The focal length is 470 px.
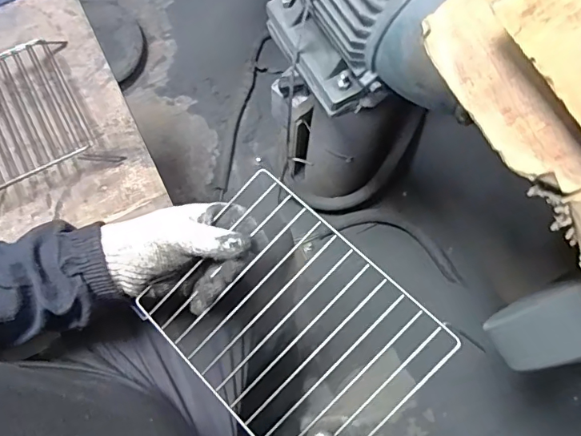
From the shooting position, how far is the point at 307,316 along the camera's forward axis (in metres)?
0.66

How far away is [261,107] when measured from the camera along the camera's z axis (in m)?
1.23

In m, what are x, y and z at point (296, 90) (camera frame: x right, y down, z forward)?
(0.008, -0.239, 0.939)

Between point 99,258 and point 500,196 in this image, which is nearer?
point 99,258

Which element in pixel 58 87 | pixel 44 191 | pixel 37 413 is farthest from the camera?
pixel 58 87

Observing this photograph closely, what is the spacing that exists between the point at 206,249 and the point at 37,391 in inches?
7.25

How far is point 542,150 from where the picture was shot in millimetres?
373

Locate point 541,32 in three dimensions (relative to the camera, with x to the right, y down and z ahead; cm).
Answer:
(16.4, -12.0, 33.9)

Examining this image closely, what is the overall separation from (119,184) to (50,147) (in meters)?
0.12

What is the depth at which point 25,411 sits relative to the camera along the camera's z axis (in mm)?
286

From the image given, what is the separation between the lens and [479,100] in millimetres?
404

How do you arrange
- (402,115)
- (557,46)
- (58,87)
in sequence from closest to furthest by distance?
(557,46) < (58,87) < (402,115)

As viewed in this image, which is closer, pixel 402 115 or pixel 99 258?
pixel 99 258

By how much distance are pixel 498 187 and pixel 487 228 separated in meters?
0.09

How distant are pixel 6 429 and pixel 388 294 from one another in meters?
0.49

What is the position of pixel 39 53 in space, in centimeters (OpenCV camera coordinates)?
(-35.3, -22.8, 66.6)

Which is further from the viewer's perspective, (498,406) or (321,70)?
(498,406)

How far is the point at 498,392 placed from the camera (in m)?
0.94

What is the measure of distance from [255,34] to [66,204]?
0.85m

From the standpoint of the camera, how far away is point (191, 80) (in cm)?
126.6

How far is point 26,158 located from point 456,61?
1.792 feet

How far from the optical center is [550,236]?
3.244 feet

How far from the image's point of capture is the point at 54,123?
0.65 meters
